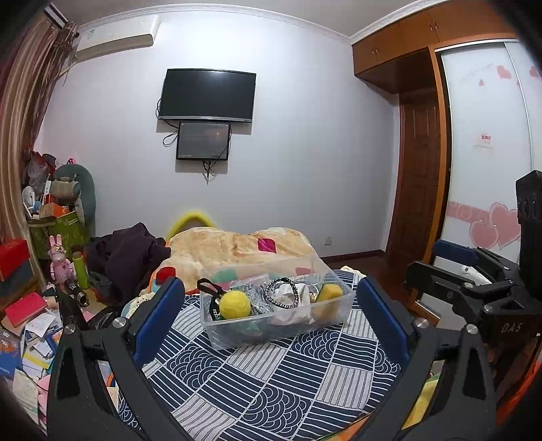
[INFO] the fuzzy yellow ball at x=234, y=304 distance from viewpoint (m): 0.29
[INFO] estimated depth of the smaller dark screen at x=203, y=141 (m): 1.42
[INFO] extra depth of pixel x=193, y=239 over the yellow sponge block at x=329, y=293 (m): 0.56
[INFO] depth reading for the blue-and-white patterned bedspread at x=271, y=380 (m): 0.23
[INFO] Euclidean the smaller dark screen at x=203, y=141–the blue-and-white patterned bedspread at x=271, y=380 (m): 1.52
[INFO] proximity winner the black flat television at x=207, y=95 vs pixel x=310, y=133: black flat television at x=207, y=95
